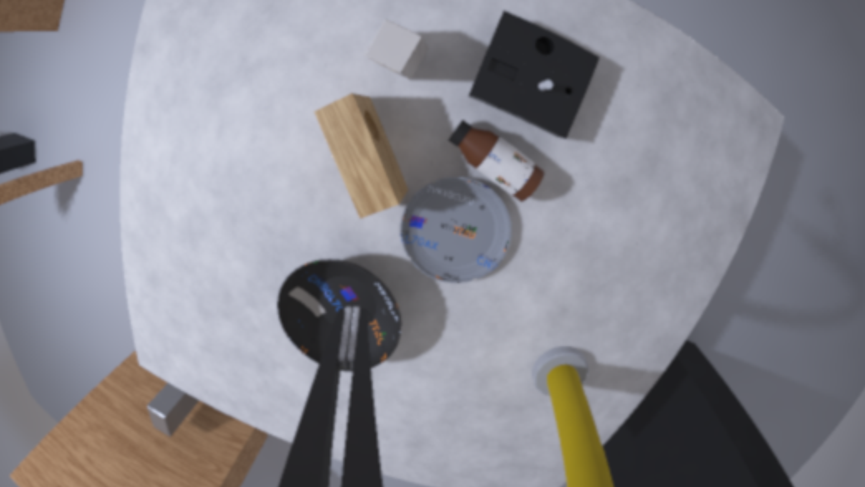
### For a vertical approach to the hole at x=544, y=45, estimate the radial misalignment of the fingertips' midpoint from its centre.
Around 19.5 cm.

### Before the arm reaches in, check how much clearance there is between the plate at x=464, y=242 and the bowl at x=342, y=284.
Around 4.5 cm.

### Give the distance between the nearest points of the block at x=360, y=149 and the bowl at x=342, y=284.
Around 7.0 cm.

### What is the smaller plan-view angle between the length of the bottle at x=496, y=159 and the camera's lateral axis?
Around 35 degrees.

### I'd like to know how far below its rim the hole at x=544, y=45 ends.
Around 2.9 cm.

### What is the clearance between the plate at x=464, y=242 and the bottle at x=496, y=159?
Around 1.1 cm.

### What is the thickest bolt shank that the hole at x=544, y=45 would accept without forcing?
Around 2.2 cm.

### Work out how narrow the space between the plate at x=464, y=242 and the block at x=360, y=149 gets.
Around 0.8 cm.

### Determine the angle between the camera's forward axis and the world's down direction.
Around 20 degrees.

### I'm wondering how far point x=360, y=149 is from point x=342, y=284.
Around 21.3 cm.

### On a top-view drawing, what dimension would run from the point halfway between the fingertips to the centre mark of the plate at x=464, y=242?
Around 8.6 cm.

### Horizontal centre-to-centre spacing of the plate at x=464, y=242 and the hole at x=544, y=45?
Around 24.6 cm.

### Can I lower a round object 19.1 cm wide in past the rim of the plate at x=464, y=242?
No.

